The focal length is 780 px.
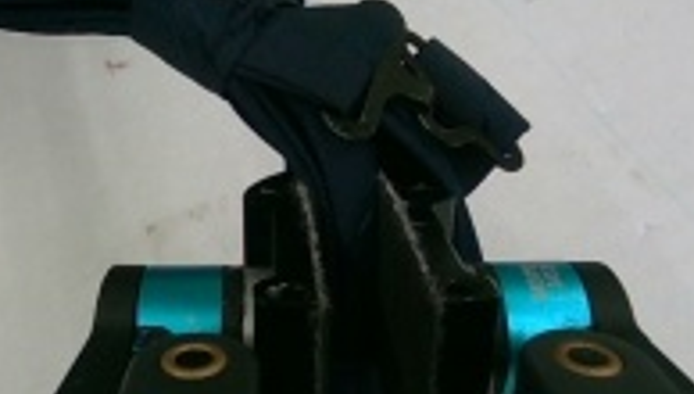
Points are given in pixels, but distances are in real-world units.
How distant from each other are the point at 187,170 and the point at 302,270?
8.13 inches

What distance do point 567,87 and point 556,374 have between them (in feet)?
0.769

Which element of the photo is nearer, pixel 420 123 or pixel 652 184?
pixel 420 123

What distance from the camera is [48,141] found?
0.989ft

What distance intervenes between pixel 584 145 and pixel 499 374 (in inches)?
8.05

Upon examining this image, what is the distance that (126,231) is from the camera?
0.886 ft

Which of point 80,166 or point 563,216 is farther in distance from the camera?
point 80,166

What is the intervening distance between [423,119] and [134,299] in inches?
2.13

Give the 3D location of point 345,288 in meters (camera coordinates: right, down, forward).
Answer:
(-0.001, 0.012, 0.104)

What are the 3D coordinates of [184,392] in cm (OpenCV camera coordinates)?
(-1.3, 1.6, 6.2)

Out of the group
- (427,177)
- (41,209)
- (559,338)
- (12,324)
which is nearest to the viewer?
(559,338)

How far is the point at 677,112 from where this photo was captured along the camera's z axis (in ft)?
0.908

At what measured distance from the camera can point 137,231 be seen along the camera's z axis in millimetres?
270

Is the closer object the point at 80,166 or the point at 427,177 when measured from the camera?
the point at 427,177

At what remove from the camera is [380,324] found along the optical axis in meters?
0.099

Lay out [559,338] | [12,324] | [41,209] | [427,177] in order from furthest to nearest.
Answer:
[41,209], [12,324], [427,177], [559,338]

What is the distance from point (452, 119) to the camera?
0.120m

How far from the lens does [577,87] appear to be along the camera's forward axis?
0.288 metres

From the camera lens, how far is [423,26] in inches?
12.46

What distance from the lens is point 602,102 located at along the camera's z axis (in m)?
0.283

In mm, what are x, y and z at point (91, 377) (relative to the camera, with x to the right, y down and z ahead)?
(-25, 17, 72)

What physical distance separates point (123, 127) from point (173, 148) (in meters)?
0.026

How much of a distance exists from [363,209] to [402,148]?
1.2 centimetres
